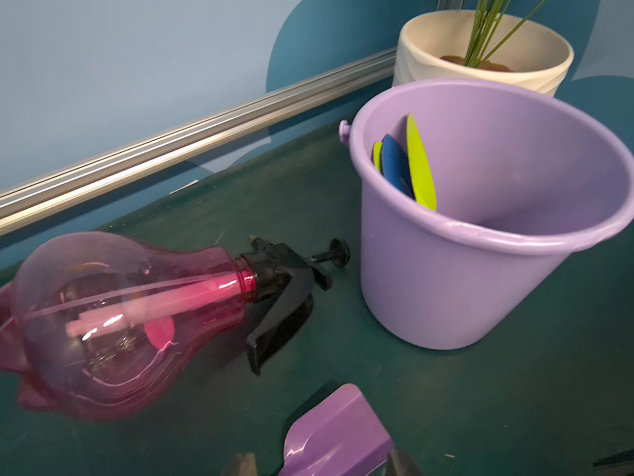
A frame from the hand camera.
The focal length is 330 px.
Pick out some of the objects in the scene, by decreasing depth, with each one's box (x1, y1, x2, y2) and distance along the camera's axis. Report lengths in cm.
blue plastic tool: [381, 134, 414, 199]; 30.4 cm
green plastic tool: [406, 113, 437, 211]; 29.8 cm

